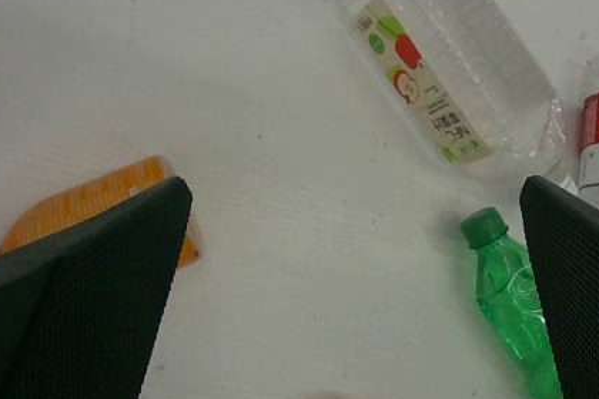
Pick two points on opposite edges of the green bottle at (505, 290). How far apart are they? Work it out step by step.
Actual size ≈ 14.3 cm
Opposite edges: (486, 209), (532, 397)
Size in pixels = sqrt((532 - 486)^2 + (397 - 209)^2) = 194 px
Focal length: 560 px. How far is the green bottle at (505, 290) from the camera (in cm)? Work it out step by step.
Depth = focal length * actual size / size in pixels = 560 * 14.3 / 194 = 41.3 cm
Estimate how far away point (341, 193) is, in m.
0.395
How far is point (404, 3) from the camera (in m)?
0.371
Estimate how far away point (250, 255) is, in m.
0.359
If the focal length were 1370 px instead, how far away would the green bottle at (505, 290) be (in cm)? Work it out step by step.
Depth = focal length * actual size / size in pixels = 1370 * 14.3 / 194 = 101.0 cm
